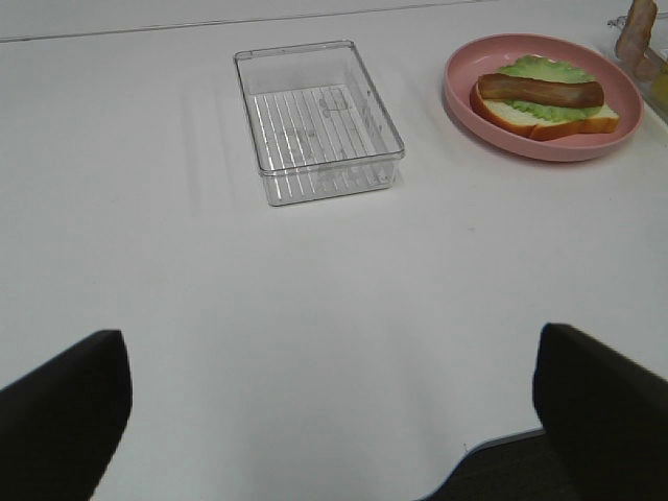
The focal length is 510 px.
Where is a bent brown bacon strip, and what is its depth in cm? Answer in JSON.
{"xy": [495, 86], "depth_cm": 55.8}
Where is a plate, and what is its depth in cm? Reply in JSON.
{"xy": [485, 54], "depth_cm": 62.6}
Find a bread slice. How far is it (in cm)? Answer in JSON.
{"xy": [518, 122], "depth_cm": 53.1}
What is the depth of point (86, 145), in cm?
52.1
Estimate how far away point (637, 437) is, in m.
0.086
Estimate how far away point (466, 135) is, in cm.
55.2
